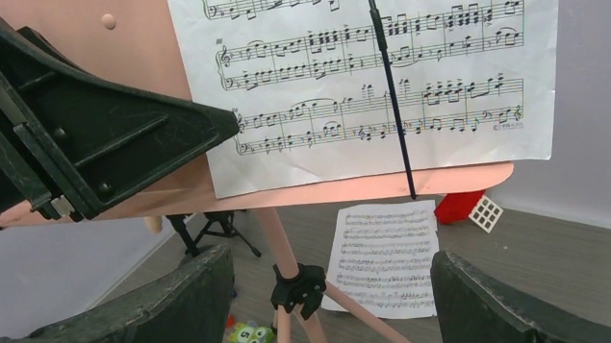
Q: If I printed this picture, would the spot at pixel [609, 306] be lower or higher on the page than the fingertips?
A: lower
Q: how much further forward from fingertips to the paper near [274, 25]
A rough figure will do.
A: 139 millimetres
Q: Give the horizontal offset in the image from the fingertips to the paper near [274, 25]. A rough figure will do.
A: left by 32 millimetres
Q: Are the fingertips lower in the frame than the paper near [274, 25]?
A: yes
